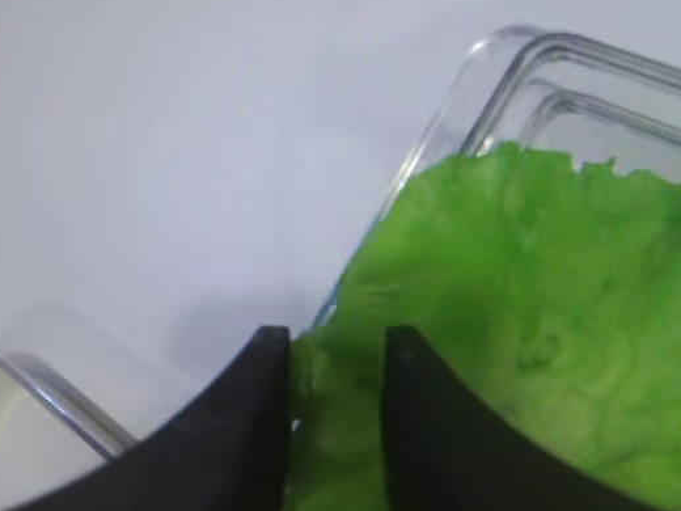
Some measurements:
1. Looking at this photo, what's the depth of the spot at (181, 296) (mm)? Digits only.
236
2. What's the range from the camera to the spot at (438, 330) (mm)? Digits only.
128
3. What distance separates the spot at (257, 376) from the camera (mm)? Digits only.
96
